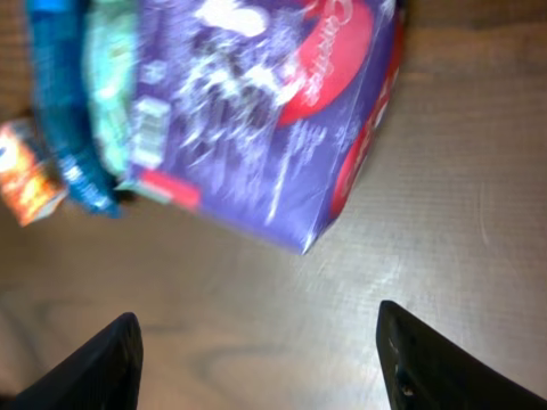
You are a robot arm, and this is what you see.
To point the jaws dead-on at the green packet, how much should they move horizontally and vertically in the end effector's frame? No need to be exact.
Left: 8 centimetres, up: 6 centimetres.
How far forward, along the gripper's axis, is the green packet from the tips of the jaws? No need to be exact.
Around 16 centimetres.
